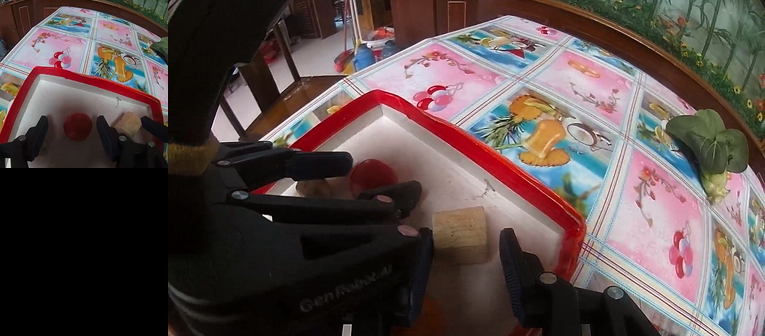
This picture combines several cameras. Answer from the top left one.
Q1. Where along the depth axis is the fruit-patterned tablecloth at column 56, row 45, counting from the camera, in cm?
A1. Approximately 19.8cm.

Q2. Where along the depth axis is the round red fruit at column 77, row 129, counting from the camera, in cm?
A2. Approximately 9.8cm.

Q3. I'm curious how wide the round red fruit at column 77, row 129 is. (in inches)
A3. Something like 1.2in.

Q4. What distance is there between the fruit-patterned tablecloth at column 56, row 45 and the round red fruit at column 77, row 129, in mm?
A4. That's roughly 170mm.

